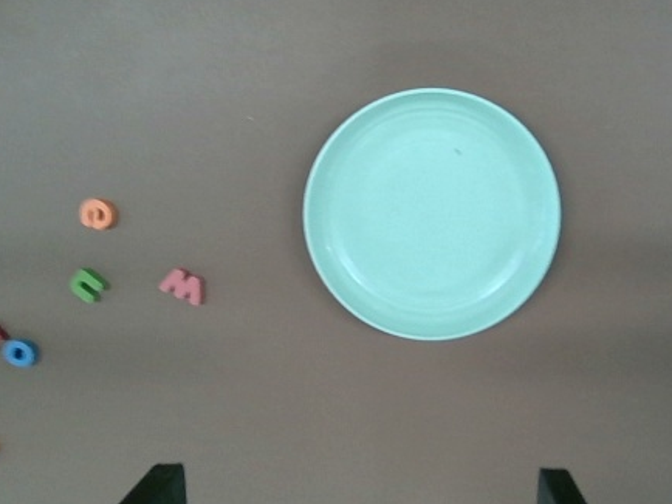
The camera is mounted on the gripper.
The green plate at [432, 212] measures 20 centimeters across.
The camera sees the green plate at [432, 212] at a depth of 48 centimeters.
